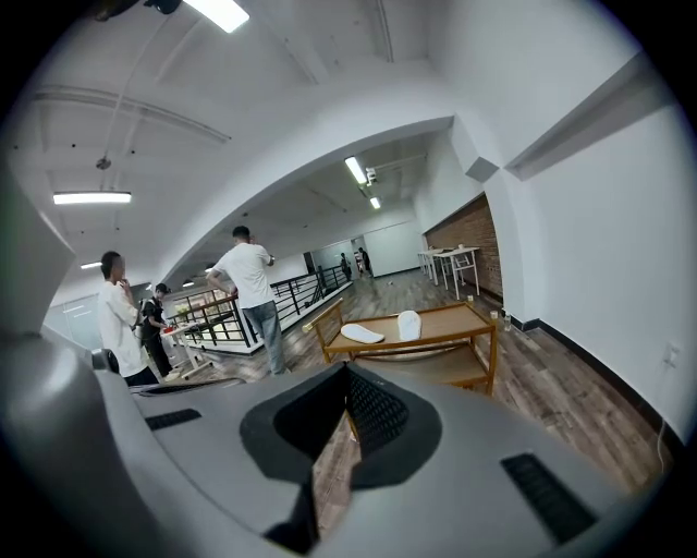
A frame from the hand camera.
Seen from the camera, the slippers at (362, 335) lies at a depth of 0.67 meters.
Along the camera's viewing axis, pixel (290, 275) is 5.34 meters out.
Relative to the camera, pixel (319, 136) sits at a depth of 1.40 meters.
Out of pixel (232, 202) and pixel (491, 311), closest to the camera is pixel (491, 311).
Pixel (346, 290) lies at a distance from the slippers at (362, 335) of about 5.05 meters.
